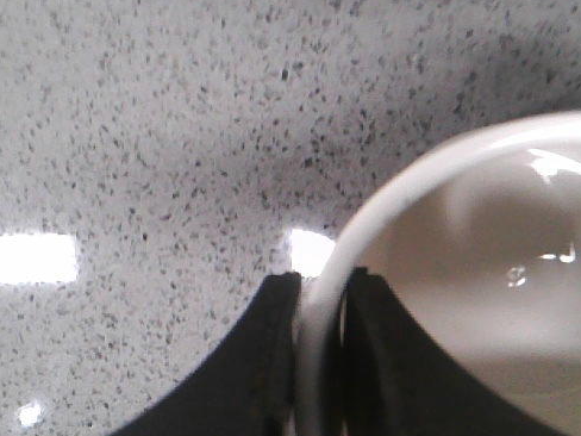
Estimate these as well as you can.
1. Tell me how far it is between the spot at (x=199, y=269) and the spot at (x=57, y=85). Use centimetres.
8.0 cm
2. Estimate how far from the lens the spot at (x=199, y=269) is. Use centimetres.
20.1 cm
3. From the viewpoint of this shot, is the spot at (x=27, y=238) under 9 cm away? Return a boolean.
false
